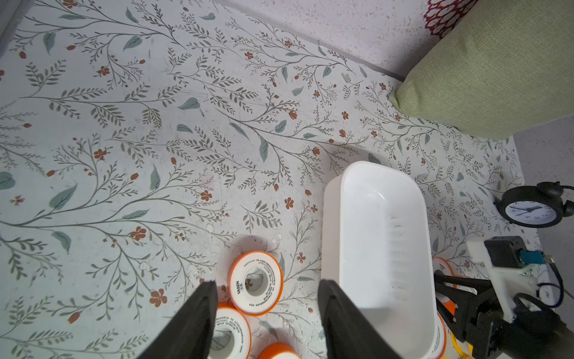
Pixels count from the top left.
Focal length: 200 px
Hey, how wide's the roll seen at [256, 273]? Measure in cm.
7 centimeters
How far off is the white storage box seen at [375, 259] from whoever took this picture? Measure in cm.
33 centimeters
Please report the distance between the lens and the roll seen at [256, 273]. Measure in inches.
11 inches
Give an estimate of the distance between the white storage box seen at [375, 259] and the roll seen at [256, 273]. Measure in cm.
20 centimeters
